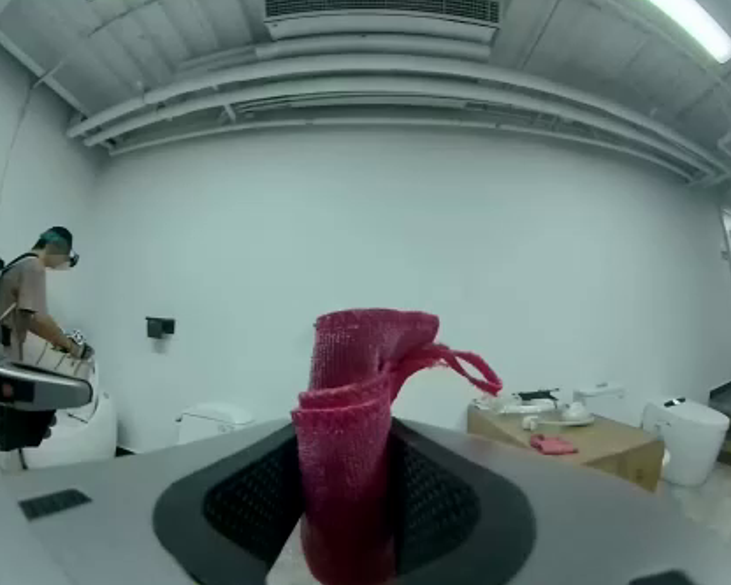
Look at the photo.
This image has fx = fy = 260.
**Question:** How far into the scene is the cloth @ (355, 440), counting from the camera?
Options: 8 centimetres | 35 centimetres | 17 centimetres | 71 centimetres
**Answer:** 8 centimetres

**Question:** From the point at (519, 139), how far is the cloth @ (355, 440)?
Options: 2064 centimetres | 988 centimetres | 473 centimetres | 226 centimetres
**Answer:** 226 centimetres

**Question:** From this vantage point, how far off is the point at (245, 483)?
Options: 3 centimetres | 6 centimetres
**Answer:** 6 centimetres

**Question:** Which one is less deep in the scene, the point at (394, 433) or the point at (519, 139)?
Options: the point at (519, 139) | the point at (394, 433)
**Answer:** the point at (394, 433)

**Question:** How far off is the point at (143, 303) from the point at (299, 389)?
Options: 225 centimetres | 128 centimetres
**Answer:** 128 centimetres

